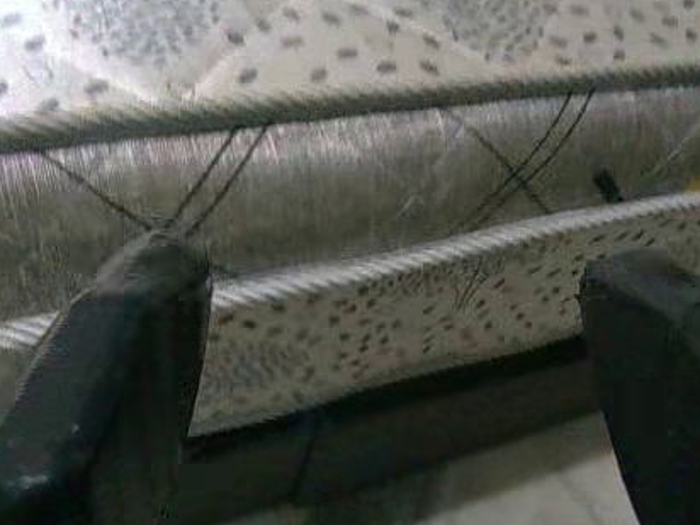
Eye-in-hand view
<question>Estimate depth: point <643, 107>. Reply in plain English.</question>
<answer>The z-distance from the camera to point <643, 107> is 31.0 cm.</answer>
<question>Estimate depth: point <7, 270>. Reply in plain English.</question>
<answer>The z-distance from the camera to point <7, 270> is 23.1 cm.</answer>
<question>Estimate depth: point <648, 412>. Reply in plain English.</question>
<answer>The z-distance from the camera to point <648, 412> is 8.1 cm.</answer>
